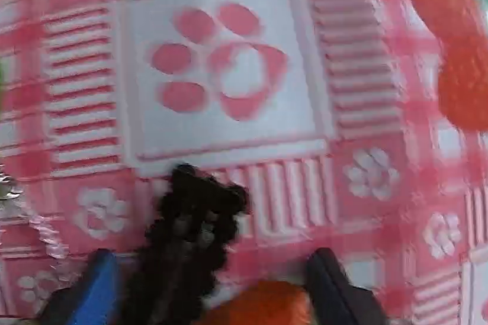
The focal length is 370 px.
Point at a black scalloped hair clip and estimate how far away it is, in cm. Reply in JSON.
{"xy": [185, 264], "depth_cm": 11.7}
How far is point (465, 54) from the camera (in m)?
0.12
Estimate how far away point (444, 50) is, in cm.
12.5
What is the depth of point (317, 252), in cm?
11.3
